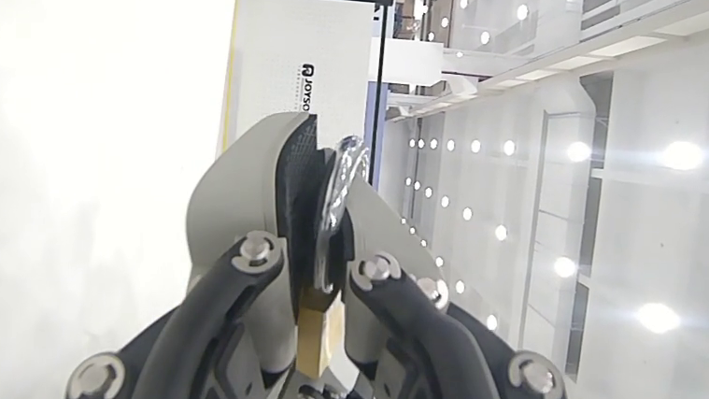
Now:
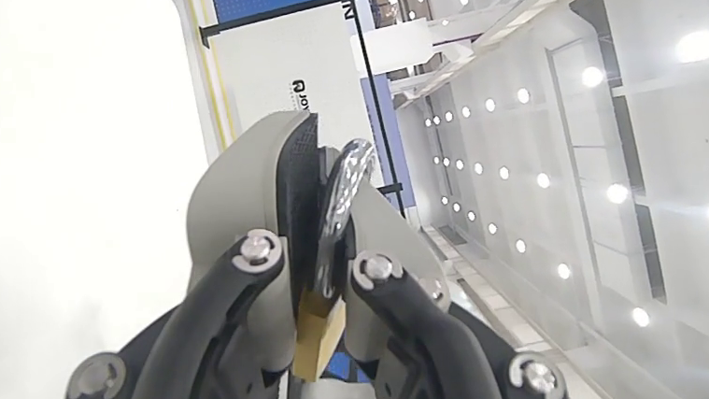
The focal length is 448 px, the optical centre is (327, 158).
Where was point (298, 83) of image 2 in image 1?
[308, 67]
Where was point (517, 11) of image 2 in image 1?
[529, 67]
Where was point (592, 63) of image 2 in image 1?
[583, 138]
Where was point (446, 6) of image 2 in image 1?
[466, 39]
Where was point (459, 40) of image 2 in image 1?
[467, 75]
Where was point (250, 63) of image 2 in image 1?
[268, 32]
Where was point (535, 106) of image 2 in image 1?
[517, 160]
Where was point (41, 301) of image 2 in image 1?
[49, 234]
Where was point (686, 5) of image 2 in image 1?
[685, 114]
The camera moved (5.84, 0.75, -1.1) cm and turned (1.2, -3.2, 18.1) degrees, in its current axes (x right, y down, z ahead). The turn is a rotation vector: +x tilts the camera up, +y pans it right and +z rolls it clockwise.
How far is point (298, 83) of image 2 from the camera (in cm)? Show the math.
Match in image 1: (308, 67)
Lens distortion: small
Corrected for the turn = (308, 67) rotated by (-1.2, 3.2, -18.1) degrees = (307, 83)
Parallax in x = 307 - 298 = 9 px, too small to triangulate
Depth by eye ~ 323.3 cm
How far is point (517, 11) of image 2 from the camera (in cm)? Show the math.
Match in image 1: (529, 67)
Lens distortion: small
Corrected for the turn = (529, 67) rotated by (-1.2, 3.2, -18.1) degrees = (520, 11)
Parallax in x = 520 - 517 = 3 px, too small to triangulate
Depth by eye ~ 704.5 cm
